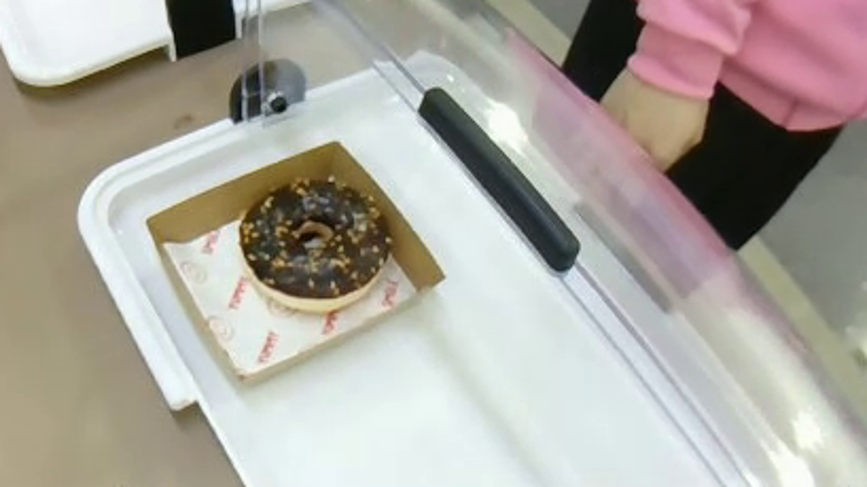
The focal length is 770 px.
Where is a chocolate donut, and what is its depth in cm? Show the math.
Position in the image: (314, 240)
Edges: (253, 272), (381, 216)
Size in pixels = √((381 - 253)² + (272 - 216)²) = 140 px
Actual size ≈ 8.9 cm
Depth = focal length · actual size / size in pixels = 770 · 8.9 / 140 = 49.0 cm
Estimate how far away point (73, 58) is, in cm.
58.0
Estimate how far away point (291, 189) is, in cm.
49.3
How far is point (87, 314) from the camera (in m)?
0.47
